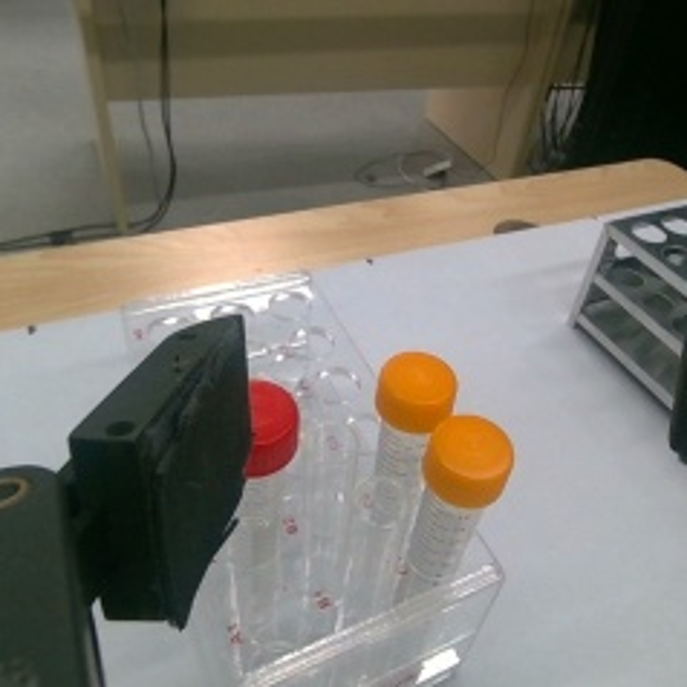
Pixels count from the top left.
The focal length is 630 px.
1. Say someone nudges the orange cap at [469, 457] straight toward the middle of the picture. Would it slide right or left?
left
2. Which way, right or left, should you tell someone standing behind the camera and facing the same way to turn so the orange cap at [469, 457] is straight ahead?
right
